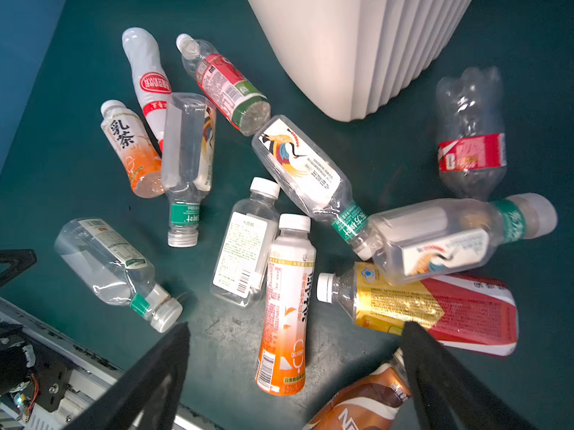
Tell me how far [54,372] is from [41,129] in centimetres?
45.4

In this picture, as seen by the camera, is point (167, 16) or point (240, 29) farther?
point (167, 16)

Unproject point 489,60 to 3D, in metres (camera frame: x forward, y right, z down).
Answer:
(0.296, 0.264, -0.189)

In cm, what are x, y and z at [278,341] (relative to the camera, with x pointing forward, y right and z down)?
(27.9, -0.9, 13.1)

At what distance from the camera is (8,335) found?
0.443 meters

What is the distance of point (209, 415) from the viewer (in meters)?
0.350

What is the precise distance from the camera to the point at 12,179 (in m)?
0.527

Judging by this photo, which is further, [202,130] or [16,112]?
[16,112]

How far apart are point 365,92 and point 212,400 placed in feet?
1.373

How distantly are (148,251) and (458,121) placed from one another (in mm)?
465

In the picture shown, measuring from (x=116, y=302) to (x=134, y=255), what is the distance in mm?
61

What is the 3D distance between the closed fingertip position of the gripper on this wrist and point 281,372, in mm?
209

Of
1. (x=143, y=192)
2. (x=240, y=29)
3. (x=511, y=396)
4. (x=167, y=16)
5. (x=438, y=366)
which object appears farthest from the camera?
(x=167, y=16)

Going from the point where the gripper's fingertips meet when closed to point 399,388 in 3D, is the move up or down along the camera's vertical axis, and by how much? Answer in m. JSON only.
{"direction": "down", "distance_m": 0.122}

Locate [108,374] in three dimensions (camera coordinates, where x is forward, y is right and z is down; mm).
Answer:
(399, -278, 232)

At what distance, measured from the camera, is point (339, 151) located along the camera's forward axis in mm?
338

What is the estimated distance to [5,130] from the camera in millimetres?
535

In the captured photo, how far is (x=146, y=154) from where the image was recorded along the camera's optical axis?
0.374m

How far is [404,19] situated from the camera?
6.87 inches

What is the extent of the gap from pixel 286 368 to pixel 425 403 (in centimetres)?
21.7

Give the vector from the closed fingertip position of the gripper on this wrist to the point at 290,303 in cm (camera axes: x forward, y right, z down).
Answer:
(18.4, 0.3, 4.9)

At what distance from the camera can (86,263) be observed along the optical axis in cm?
35.5

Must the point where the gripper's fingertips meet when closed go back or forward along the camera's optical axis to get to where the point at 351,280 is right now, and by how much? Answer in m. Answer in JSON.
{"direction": "forward", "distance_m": 0.170}

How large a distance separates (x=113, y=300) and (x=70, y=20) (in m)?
0.629

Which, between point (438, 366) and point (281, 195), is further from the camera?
point (281, 195)

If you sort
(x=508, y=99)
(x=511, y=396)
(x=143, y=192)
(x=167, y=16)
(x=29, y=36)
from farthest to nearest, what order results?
(x=29, y=36)
(x=167, y=16)
(x=143, y=192)
(x=508, y=99)
(x=511, y=396)

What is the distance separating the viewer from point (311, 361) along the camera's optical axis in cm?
32.1
